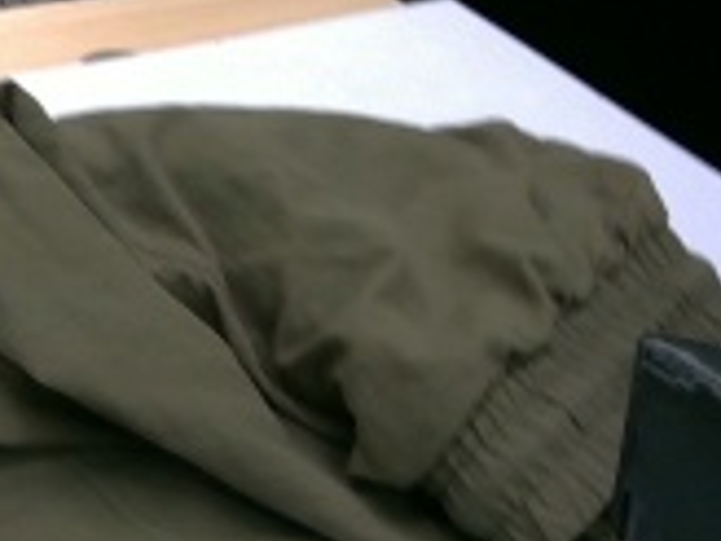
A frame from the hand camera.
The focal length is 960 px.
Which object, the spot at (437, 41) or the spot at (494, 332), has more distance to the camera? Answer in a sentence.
The farther one is the spot at (437, 41).
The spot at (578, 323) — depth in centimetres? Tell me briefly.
Roughly 33.7 cm from the viewpoint.
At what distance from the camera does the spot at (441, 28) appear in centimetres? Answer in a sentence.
Its depth is about 63.2 cm.
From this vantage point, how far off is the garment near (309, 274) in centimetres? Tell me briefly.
Estimated at 30.8 cm.
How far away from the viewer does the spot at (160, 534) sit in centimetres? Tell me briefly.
Roughly 26.8 cm.
